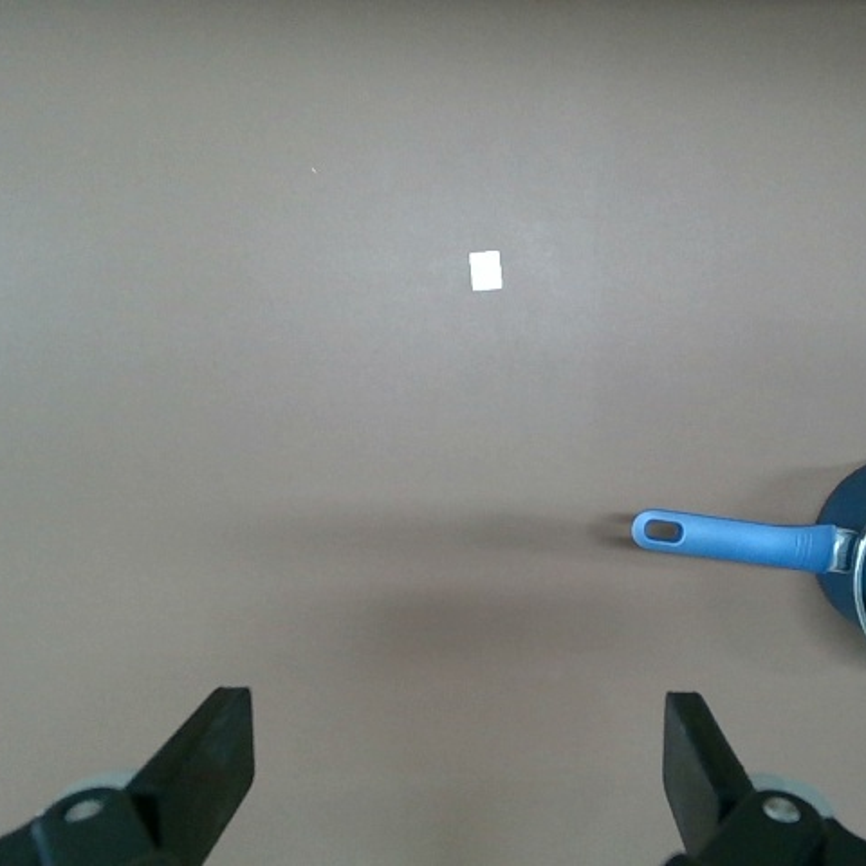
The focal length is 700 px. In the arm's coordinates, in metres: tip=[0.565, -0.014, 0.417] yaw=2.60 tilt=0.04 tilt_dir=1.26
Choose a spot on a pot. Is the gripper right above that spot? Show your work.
Pot: at (861, 542)
Going straight down, the gripper lands at: (488, 451)
Gap right in the picture ≈ 0.276 m
Gap up in the picture ≈ -0.064 m
Picture right, in the arm's axes = (cos(yaw), sin(yaw)) = (cos(2.60), sin(2.60)) = (-0.857, 0.516)
Picture up, in the arm's axes = (-sin(yaw), cos(yaw)) = (-0.516, -0.857)
Move = gap right × picture right + gap up × picture up = 0.276 × (-0.857, 0.516) + (-0.064) × (-0.516, -0.857) = (-0.204, 0.197) m
New position = tip + move = (0.565, -0.014) + (-0.204, 0.197) = (0.361, 0.183) m
Distance to move = √((-0.204)² + 0.197²) = 0.284 m
Lined up (within 0.02 m)? 0.284 ≥ 0.02, so no
